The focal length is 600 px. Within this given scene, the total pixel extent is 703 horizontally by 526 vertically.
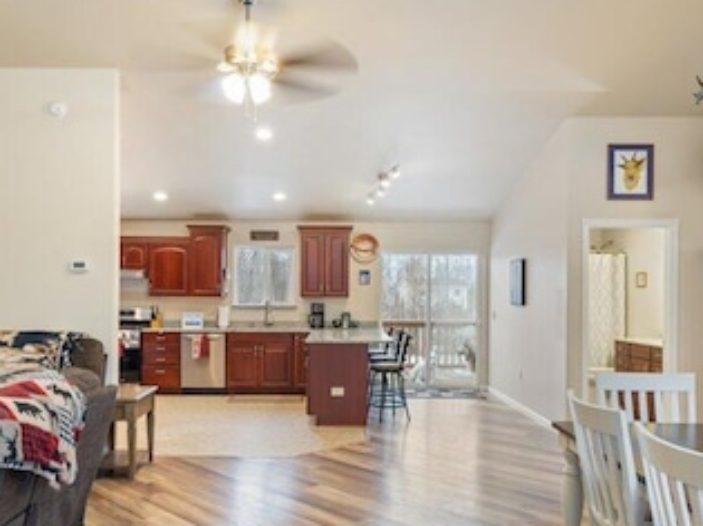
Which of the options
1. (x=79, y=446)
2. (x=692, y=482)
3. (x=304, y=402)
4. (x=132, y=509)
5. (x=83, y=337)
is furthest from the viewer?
(x=304, y=402)

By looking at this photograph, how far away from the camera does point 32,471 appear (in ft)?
6.61

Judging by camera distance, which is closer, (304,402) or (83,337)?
(83,337)

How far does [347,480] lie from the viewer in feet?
13.3

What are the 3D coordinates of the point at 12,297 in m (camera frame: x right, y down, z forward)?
(-2.60, 0.27, 4.44)

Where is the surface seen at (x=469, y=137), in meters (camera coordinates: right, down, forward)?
(1.14, -1.21, 5.96)

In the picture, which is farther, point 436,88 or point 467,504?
point 436,88

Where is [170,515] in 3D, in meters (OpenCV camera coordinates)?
(-1.06, 1.48, 3.33)

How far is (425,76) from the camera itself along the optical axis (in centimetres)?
487

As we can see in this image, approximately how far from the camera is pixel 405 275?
8419 mm

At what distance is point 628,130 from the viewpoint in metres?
5.43

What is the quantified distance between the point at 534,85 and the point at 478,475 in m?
3.09

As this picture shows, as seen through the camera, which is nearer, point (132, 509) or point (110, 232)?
point (132, 509)

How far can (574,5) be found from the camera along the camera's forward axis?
402 cm

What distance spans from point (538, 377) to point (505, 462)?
1.65 m

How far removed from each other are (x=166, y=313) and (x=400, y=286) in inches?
130

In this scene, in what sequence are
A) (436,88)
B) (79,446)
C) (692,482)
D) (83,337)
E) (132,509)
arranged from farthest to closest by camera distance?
(436,88), (83,337), (132,509), (79,446), (692,482)

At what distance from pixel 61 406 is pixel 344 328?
586 centimetres

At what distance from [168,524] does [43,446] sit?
1.51 m

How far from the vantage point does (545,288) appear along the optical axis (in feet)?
19.3

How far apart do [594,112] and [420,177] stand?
2.06 meters

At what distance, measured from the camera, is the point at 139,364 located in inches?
303

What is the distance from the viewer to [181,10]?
12.8 feet
